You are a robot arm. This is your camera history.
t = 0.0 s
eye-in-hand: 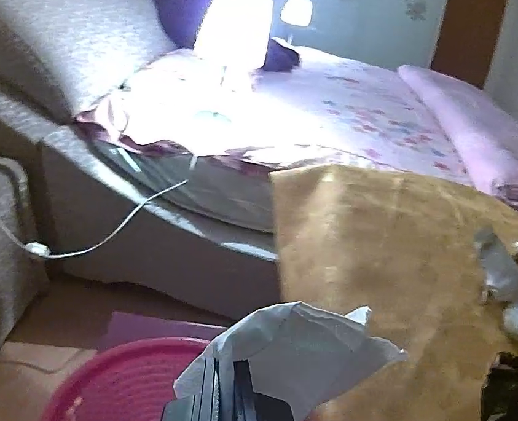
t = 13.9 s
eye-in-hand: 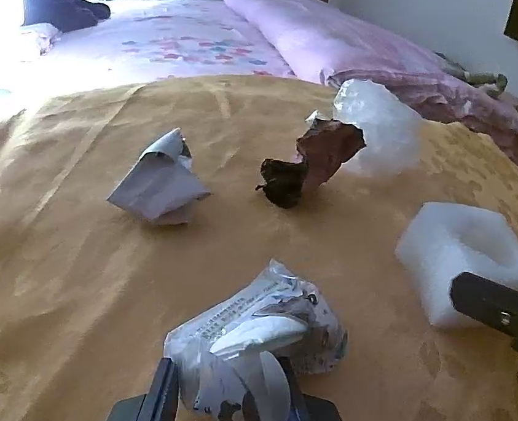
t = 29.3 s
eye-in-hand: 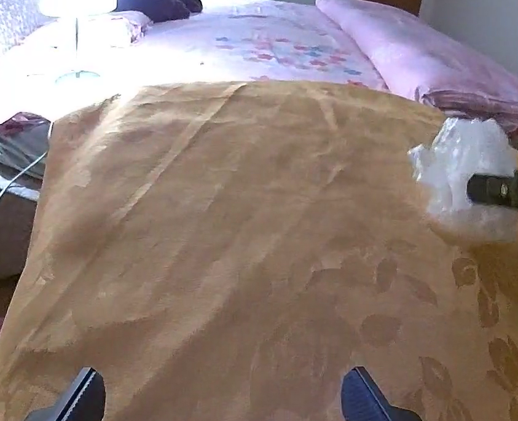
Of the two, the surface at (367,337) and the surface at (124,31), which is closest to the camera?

the surface at (367,337)

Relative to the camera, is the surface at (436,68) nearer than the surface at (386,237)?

no

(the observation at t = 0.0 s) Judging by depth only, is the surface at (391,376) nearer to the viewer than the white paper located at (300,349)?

no

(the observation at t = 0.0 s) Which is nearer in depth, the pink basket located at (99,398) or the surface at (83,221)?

the pink basket located at (99,398)

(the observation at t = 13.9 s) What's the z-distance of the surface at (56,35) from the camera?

approx. 113.3 cm

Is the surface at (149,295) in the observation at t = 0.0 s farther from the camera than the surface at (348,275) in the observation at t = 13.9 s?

yes

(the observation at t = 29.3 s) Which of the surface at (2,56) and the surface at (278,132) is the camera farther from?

the surface at (2,56)

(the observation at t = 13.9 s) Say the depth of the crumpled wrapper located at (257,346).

approx. 10.1 cm

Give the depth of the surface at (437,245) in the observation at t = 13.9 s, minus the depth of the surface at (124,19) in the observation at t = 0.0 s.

-97.8 cm

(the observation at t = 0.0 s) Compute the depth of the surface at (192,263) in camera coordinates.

approx. 90.8 cm

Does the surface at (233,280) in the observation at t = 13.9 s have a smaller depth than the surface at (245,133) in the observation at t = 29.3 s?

yes

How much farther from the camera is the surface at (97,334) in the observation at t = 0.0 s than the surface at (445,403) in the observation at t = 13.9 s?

73.8 cm

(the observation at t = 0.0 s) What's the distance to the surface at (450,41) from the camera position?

approx. 327.8 cm

